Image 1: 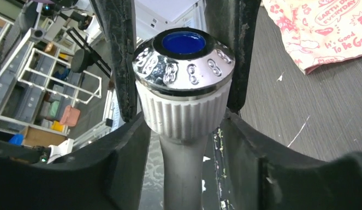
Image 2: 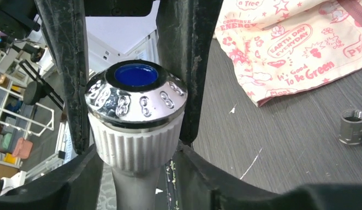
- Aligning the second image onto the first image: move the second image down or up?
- up
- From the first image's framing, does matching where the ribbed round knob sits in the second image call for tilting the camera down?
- no
